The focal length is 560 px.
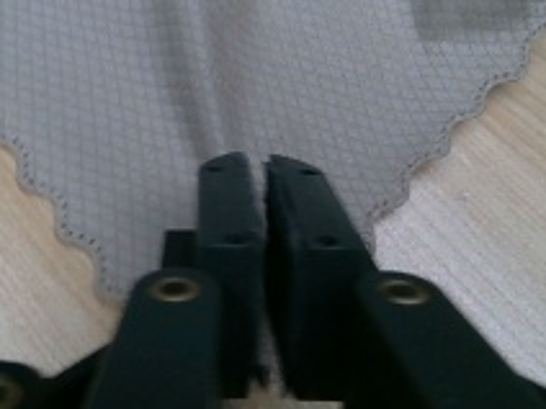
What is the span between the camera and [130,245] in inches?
3.73

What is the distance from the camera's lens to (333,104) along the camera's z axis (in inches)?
4.44

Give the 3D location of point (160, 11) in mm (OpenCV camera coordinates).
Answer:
(-25, -44, 123)

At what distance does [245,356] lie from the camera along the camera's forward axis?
0.076 meters

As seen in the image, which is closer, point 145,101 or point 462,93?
point 145,101

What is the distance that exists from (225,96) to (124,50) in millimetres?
23

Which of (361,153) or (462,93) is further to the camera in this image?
(462,93)

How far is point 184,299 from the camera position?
2.65 inches

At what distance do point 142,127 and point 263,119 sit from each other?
0.92 inches

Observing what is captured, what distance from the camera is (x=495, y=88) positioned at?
135 mm

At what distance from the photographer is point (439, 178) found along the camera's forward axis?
0.125m

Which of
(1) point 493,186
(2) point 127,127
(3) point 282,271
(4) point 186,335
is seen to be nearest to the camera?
(4) point 186,335

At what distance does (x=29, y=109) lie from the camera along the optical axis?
9.9cm

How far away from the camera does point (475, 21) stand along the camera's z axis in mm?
127

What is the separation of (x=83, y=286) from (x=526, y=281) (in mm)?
89

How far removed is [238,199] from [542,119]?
0.085 meters

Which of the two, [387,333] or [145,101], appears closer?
[387,333]

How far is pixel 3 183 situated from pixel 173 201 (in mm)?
38

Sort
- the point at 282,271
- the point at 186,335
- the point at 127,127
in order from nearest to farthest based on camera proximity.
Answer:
the point at 186,335 < the point at 282,271 < the point at 127,127

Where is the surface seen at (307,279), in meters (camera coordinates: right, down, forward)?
(0.004, 0.010, 0.075)

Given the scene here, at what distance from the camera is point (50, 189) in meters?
0.109

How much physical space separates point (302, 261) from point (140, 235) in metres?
0.034

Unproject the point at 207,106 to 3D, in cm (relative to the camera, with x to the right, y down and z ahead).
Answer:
(-1.3, -1.9, 10.5)
